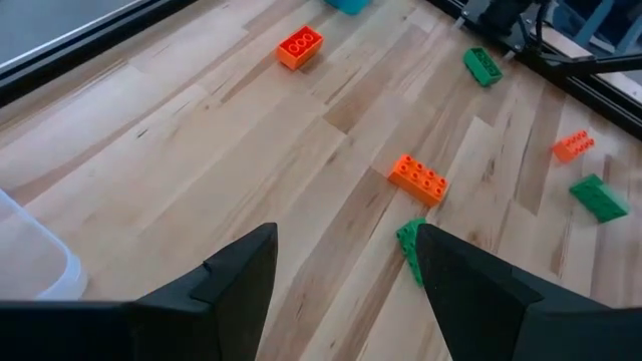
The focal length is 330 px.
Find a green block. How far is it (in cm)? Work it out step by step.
Position in the image: (483, 66)
Endpoints: (469, 49), (494, 83)
Apparent span = √((494 − 469)² + (83 − 49)²) = 42 px
True span ≈ 6.7 cm
Depth = focal length × true span / apparent span = 330 × 6.7 / 42 = 52.6 cm
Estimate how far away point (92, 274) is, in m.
0.26
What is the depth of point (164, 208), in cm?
30.0
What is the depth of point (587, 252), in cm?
41.5
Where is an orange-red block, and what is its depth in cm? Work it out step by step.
Position in the image: (299, 46)
Endpoints: (290, 35), (308, 58)
Apparent span = √((308 − 290)² + (58 − 35)²) = 29 px
True span ≈ 3.8 cm
Depth = focal length × true span / apparent span = 330 × 3.8 / 29 = 43.2 cm
